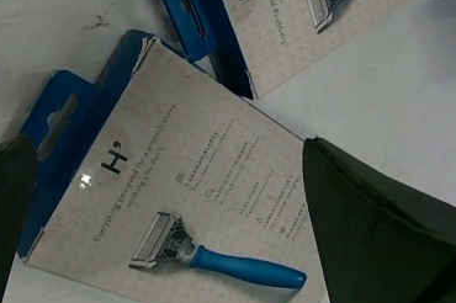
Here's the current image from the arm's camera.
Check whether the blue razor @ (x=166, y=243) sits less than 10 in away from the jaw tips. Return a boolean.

true

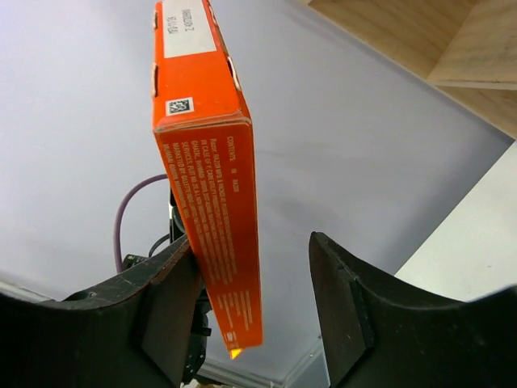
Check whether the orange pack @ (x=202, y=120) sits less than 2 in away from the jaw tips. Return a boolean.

false

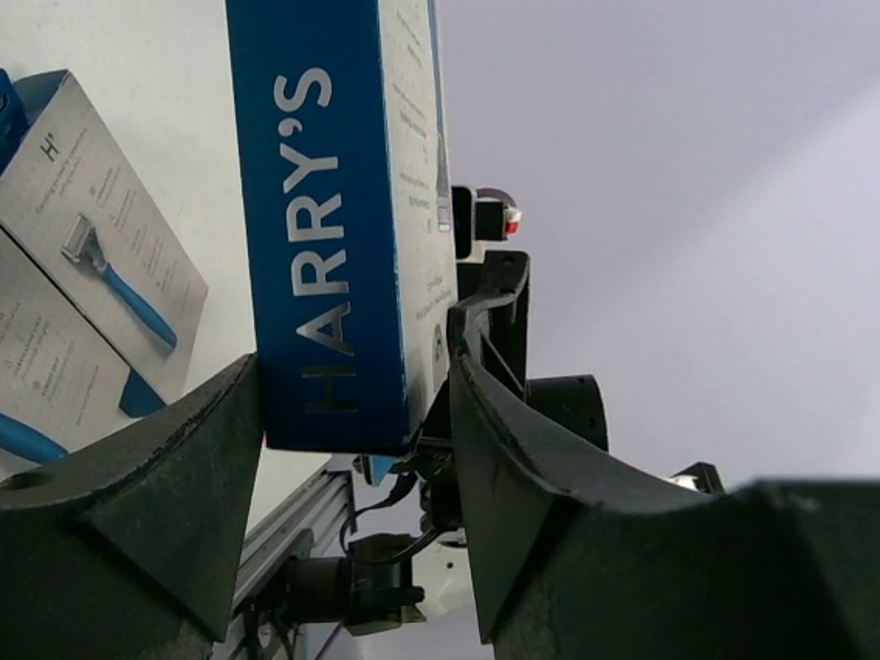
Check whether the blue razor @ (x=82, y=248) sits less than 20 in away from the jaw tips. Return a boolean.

true

